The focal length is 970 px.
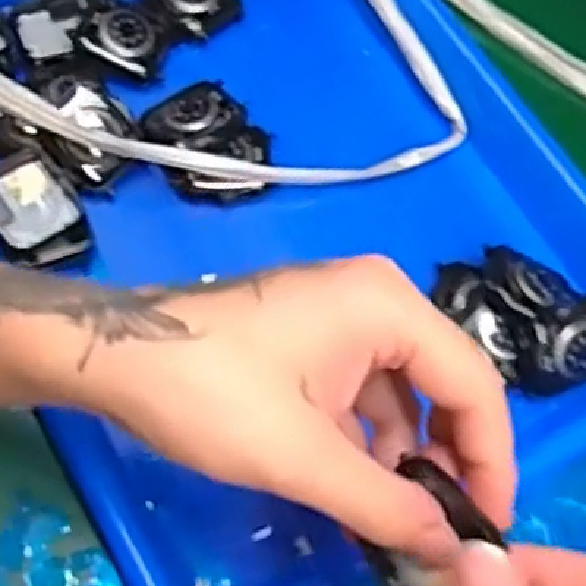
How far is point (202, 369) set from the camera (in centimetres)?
26.6

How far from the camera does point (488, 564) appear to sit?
10.18 inches

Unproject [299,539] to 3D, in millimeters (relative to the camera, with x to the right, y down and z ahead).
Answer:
(2, 96, 378)

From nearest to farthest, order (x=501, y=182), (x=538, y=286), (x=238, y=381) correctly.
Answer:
(x=238, y=381), (x=538, y=286), (x=501, y=182)

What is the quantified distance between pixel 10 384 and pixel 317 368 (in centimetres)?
9.3

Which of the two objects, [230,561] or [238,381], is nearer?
[238,381]

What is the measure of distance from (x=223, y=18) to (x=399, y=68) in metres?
0.09

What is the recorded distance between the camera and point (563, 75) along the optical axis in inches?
19.72

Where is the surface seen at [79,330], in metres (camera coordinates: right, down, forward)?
(-0.061, 0.011, 0.273)

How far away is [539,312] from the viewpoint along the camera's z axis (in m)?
0.40

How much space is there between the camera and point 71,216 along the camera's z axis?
41.1 cm

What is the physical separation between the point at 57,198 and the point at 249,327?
0.18 meters

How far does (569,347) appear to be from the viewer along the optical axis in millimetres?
403

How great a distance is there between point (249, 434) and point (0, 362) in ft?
0.26

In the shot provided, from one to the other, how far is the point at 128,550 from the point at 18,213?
15.1cm

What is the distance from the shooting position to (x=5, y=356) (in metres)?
0.28

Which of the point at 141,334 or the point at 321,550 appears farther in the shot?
the point at 321,550

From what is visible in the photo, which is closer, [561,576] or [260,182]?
[561,576]

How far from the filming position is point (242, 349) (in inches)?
10.53

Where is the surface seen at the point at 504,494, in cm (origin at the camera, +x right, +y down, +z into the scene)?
(6.0, 5.7, 28.1)

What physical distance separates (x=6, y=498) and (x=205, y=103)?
19.3 centimetres

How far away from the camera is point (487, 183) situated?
46.4 centimetres

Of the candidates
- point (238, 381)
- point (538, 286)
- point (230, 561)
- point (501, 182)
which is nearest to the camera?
point (238, 381)
